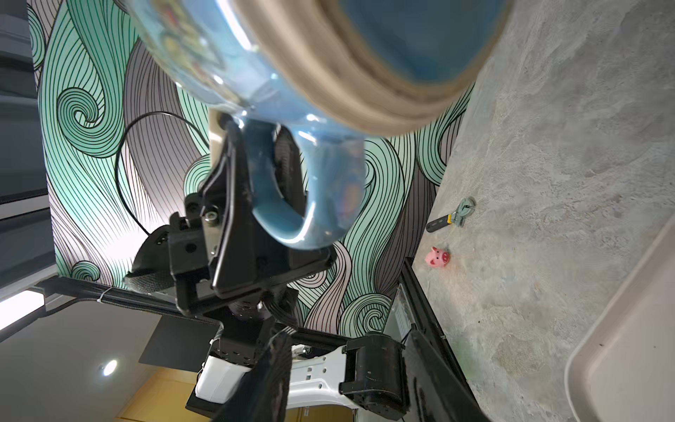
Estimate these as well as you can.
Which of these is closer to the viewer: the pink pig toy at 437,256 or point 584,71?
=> Point 584,71 is closest.
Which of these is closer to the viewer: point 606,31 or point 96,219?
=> Point 606,31 is closest.
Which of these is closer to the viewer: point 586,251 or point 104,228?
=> Point 586,251 is closest.
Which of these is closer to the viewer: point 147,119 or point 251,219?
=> Point 251,219 is closest.
